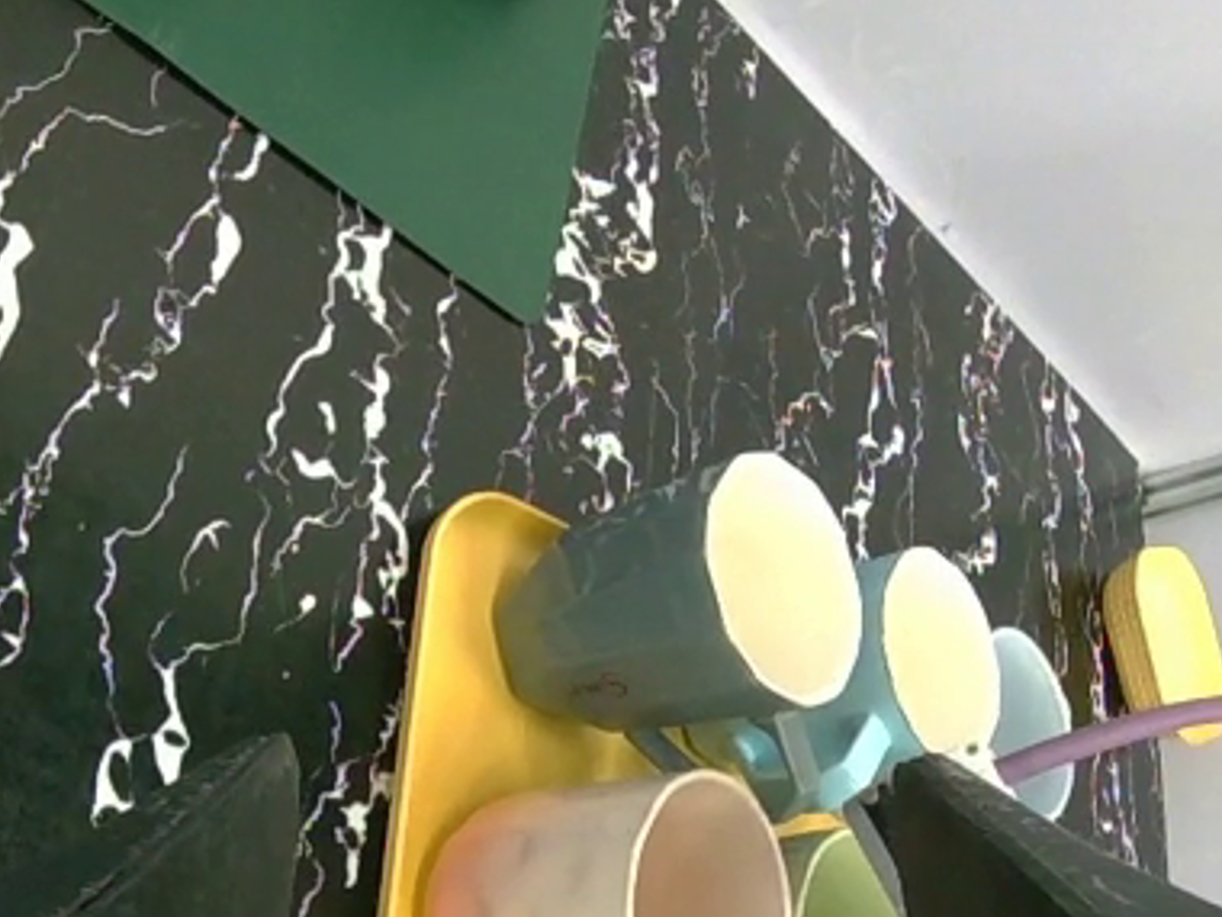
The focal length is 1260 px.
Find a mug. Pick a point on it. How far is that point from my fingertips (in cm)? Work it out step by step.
Where the fingertips would meet: pixel (602, 783), depth ≈ 14.9 cm
Mug: pixel (689, 606), depth ≈ 38.3 cm
Ahead = object depth − fingertip depth = 38.3 − 14.9 = 23.4 cm
Right of the fingertips ≈ 2.3 cm
Down from the fingertips ≈ -2.3 cm
Total distance = √(ahead² + right² + down²) = √(23.4² + 2.3² + (-2.3)²) = 23.6 cm
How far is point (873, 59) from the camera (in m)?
0.73
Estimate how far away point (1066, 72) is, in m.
0.72
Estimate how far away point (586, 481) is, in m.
0.52
